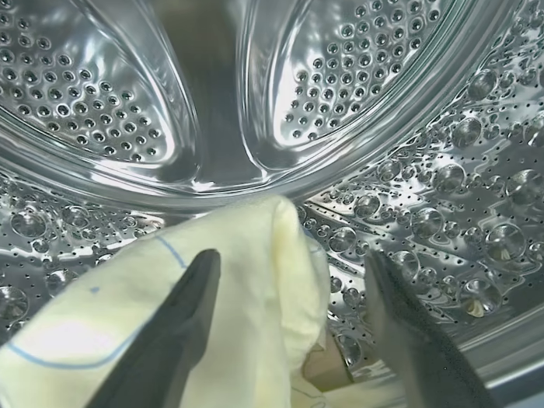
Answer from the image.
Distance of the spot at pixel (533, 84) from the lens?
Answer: Approximately 10.5 in
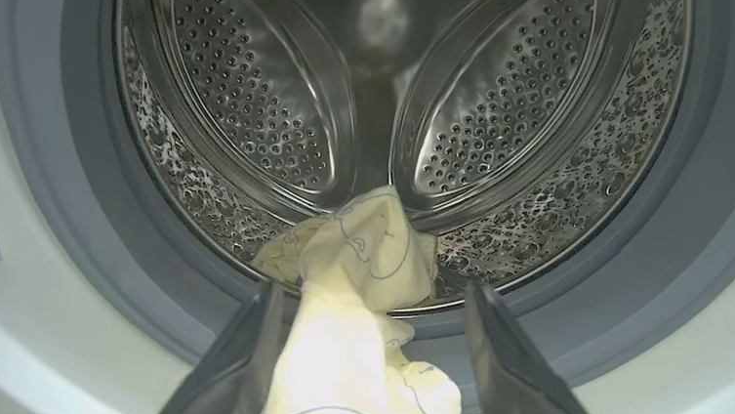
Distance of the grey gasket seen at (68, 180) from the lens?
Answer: Approximately 8.0 in
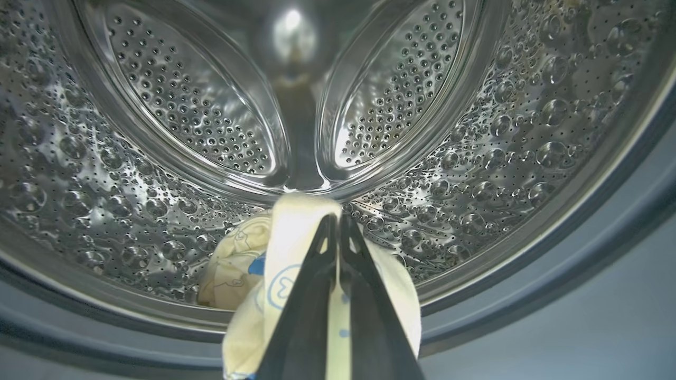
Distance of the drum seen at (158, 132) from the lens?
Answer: Approximately 14.5 in
